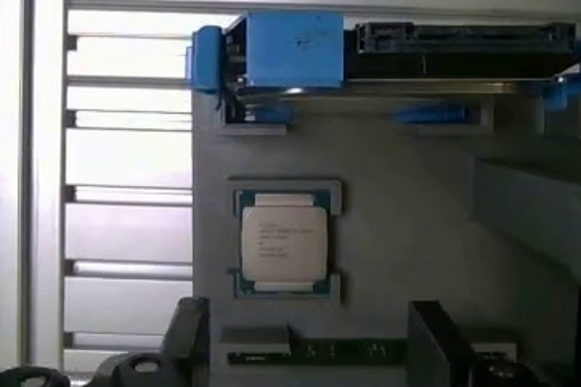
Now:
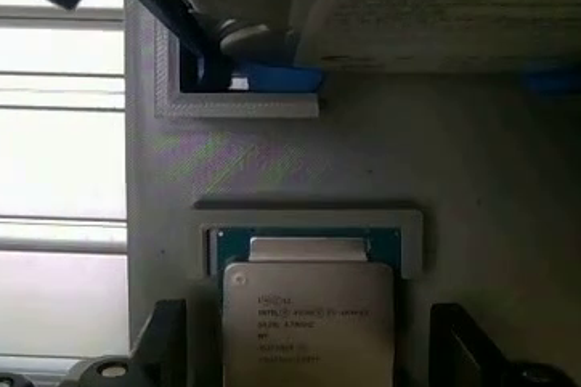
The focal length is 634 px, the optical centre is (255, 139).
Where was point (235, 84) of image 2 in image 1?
[247, 118]
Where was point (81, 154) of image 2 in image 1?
[168, 154]
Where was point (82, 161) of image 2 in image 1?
[168, 157]
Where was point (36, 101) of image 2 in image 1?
[144, 126]
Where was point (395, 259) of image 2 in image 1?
[327, 205]
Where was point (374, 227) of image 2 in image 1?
[317, 189]
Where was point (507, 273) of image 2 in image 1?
[388, 215]
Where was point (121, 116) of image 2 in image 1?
[189, 134]
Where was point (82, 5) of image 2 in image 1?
[170, 77]
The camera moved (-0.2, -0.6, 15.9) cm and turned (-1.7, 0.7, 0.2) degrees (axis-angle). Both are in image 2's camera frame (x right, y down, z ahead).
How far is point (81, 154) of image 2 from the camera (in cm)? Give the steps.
Same point in image 1: (168, 154)
Lens distortion: small
Corrected for the turn = (168, 154) rotated by (1.7, -0.7, -0.2) degrees = (160, 136)
Disparity in x = 160 - 81 = 79 px
Pixels from centre = 160 - 255 = -95 px
Depth = (focal length * move right - pixels from centre * move ahead) / disparity = (634 * (-0.2) - (-95) * 15.9) / 79 = (-126.8 - (-1510.5)) / 79 = 1383.7 / 79 = 17.5 cm
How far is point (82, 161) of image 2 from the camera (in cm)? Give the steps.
Same point in image 1: (168, 157)
Lens distortion: small
Corrected for the turn = (168, 157) rotated by (1.7, -0.7, -0.2) degrees = (160, 139)
Disparity in x = 160 - 82 = 78 px
Pixels from centre = 160 - 255 = -95 px
Depth = (focal length * move right - pixels from centre * move ahead) / disparity = (634 * (-0.2) - (-95) * 15.9) / 78 = (-126.8 - (-1510.5)) / 78 = 1383.7 / 78 = 17.7 cm
